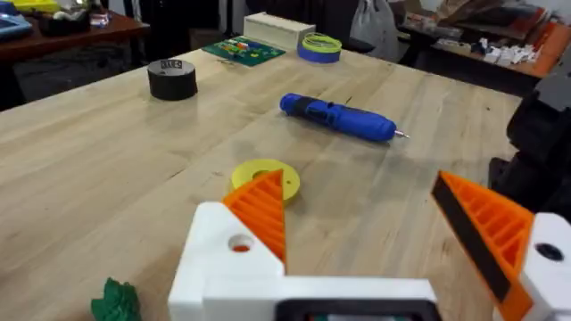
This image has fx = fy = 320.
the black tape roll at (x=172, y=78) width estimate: 8.1 cm
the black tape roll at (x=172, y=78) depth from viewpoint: 57.8 cm
